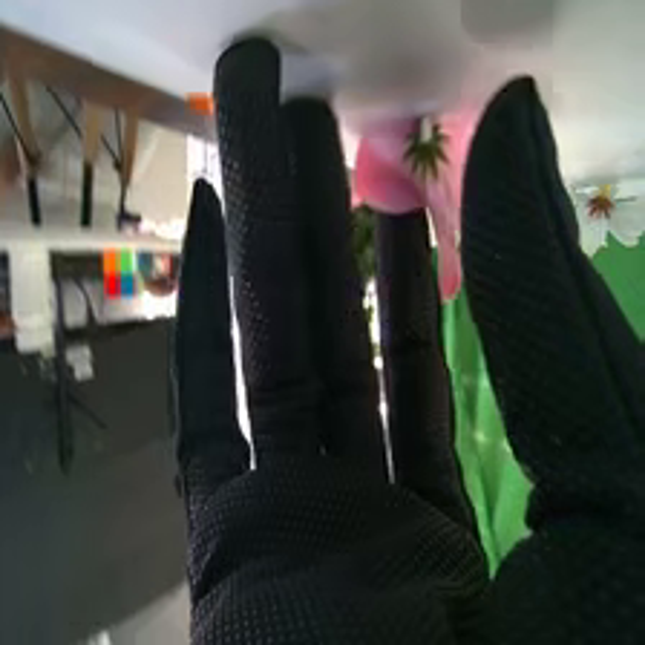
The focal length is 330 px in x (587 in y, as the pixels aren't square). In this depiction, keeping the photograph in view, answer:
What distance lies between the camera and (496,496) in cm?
129.5

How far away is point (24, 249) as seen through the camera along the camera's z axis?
1.536ft

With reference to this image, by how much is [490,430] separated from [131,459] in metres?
1.21

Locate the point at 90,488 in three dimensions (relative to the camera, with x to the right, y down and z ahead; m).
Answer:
(-0.423, 0.170, 0.580)

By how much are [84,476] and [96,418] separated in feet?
0.19

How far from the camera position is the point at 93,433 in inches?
23.05

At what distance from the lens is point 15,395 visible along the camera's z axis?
0.52 meters

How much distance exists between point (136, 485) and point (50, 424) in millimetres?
153

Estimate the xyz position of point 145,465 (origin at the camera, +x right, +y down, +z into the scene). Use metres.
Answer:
(-0.359, 0.163, 0.644)

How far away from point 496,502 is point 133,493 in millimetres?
1275

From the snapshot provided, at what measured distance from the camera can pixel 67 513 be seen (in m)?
0.56

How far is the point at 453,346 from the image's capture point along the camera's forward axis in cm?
133.6

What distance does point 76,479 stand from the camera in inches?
22.31

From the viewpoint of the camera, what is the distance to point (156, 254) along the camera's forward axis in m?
0.59
